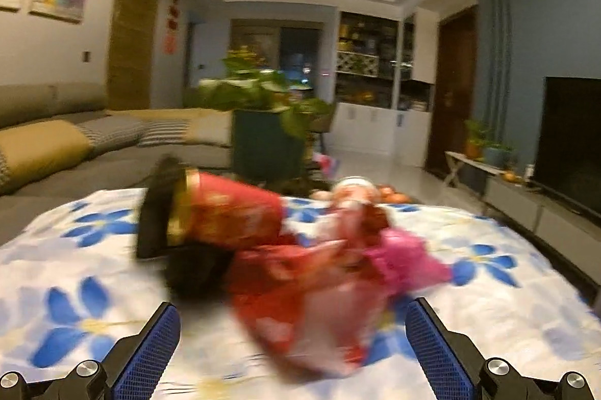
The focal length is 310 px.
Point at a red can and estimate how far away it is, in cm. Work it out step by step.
Position in the image: (221, 212)
Edges: (222, 246), (231, 179)
Size in pixels = sqrt((231 - 222)^2 + (246 - 179)^2) = 68 px
Physical size ≈ 5.1 cm
Depth = focal length * physical size / size in pixels = 310 * 5.1 / 68 = 23.2 cm
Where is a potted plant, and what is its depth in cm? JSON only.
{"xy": [270, 122], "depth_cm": 61.3}
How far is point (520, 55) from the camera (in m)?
1.992
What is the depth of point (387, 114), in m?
4.716
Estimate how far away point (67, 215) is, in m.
0.338
